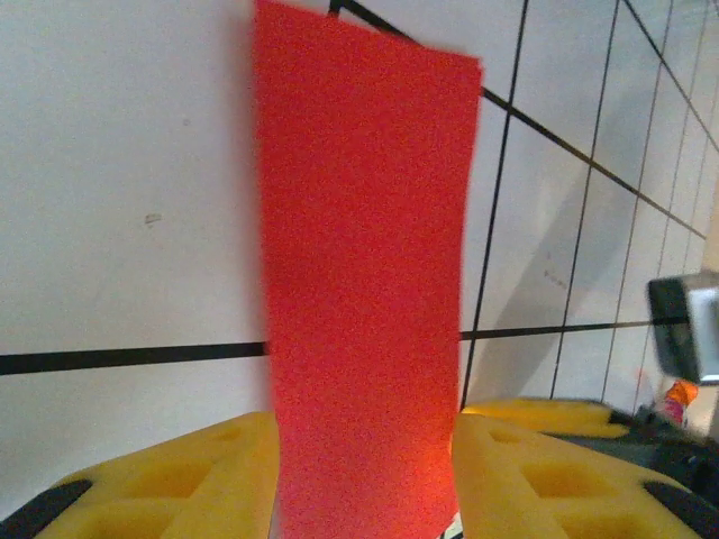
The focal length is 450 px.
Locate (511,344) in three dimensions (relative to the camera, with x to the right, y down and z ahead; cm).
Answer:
(7.8, 3.6, 22.3)

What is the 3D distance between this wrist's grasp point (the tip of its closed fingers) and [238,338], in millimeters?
44

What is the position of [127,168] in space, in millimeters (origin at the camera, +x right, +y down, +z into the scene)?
(-49, -22, 94)

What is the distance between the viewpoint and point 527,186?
0.695 ft

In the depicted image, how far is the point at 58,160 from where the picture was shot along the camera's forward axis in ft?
0.279

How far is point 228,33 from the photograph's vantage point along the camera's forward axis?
0.104 meters

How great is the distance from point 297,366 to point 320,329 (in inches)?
0.51

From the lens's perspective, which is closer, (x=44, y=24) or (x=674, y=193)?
(x=44, y=24)

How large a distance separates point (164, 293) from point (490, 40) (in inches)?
6.13

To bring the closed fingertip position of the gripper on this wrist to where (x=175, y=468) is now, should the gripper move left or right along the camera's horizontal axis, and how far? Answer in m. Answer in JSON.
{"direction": "left", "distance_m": 0.031}

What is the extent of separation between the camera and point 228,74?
10.6 centimetres

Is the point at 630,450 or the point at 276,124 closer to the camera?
the point at 276,124

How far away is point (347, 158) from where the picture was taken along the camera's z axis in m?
0.131

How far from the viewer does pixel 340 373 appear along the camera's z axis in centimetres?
14.4

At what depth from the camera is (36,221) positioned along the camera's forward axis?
0.276 feet

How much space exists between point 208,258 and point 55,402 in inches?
1.71

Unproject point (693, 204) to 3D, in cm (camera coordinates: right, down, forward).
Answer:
(35.4, -7.1, 46.3)

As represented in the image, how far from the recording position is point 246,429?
81 mm

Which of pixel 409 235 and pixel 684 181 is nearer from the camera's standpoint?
pixel 409 235

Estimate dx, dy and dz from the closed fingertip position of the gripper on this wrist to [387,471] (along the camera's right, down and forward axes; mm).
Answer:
(10, 41, 73)

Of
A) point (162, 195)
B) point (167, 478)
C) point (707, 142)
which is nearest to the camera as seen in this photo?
point (167, 478)

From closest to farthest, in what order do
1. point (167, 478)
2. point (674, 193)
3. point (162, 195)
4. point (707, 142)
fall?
point (167, 478)
point (162, 195)
point (674, 193)
point (707, 142)

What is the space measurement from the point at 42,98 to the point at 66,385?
0.186 feet

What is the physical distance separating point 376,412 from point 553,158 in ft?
0.522

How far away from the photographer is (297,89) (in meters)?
0.116

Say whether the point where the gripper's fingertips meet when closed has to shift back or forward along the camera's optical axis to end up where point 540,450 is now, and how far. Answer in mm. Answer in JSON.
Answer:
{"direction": "back", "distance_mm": 21}
